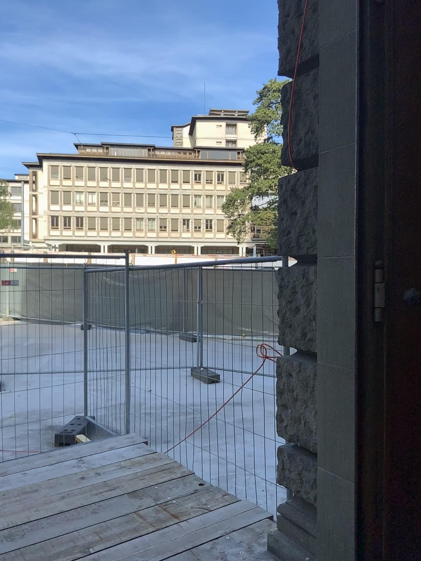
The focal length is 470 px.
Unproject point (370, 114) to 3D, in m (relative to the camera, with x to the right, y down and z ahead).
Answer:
(0.62, -0.61, 1.79)

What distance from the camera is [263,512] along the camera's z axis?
10.4 ft

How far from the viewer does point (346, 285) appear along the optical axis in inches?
83.4

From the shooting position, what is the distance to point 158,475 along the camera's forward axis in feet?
12.0

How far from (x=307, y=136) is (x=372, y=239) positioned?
0.79 metres

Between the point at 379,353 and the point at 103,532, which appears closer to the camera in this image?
the point at 379,353

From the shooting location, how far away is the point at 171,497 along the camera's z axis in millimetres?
3303

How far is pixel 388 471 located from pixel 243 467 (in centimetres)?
293

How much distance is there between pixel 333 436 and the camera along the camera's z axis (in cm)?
220

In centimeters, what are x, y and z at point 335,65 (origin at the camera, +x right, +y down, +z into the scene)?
(57, -95, 212)

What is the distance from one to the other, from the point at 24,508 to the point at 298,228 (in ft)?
8.49

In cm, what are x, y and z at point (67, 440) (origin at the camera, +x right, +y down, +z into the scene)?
(-145, 170, 478)

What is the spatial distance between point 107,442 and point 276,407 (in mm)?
2402

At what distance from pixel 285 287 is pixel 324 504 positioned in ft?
3.59

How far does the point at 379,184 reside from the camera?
1.77 metres

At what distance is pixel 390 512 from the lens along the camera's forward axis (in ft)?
5.64

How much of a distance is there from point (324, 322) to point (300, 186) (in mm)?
701

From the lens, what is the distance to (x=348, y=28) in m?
1.93

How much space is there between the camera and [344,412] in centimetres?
213
